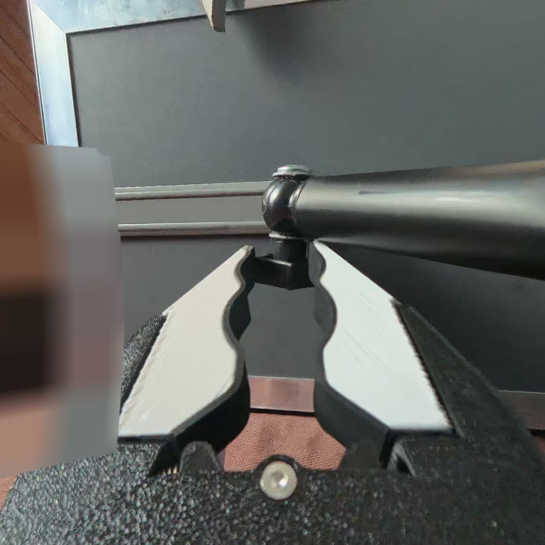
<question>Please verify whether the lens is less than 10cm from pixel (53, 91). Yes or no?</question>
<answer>No.</answer>
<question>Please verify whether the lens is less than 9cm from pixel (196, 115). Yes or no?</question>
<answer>No.</answer>
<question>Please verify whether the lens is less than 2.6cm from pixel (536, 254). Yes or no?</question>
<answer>No.</answer>
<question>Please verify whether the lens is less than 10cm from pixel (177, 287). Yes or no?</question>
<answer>No.</answer>
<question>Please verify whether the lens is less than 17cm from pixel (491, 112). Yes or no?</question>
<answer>Yes.</answer>
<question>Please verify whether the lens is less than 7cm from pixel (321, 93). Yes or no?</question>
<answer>No.</answer>
